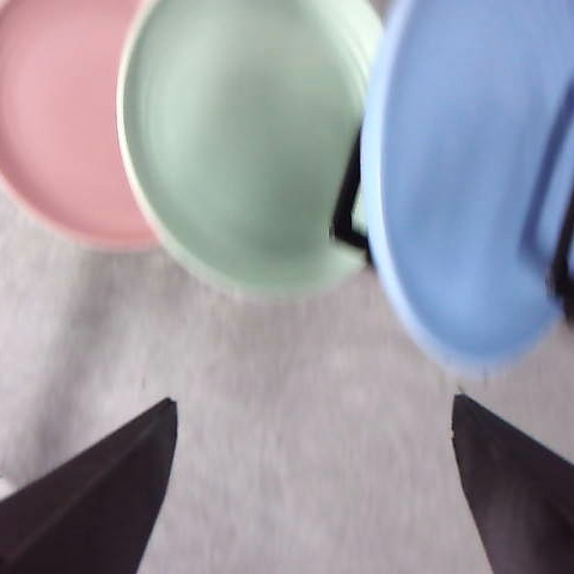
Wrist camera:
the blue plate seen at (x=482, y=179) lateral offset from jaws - Right by 84 mm
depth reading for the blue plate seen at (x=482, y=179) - 269 mm
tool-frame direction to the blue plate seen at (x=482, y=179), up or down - Up
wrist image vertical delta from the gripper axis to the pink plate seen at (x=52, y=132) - Up by 33 mm
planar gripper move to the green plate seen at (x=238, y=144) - Left by 45 mm and up by 34 mm
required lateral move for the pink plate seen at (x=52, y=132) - Left
